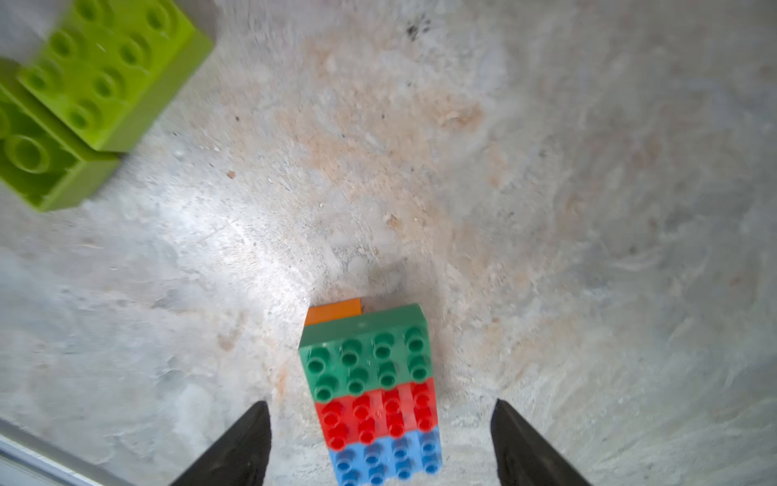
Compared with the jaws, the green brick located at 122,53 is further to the left in the image.
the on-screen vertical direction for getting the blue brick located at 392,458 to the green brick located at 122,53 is up
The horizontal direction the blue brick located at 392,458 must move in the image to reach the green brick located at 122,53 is left.
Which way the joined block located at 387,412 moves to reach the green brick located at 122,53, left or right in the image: left.
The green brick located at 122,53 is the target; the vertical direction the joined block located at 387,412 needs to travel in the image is up.
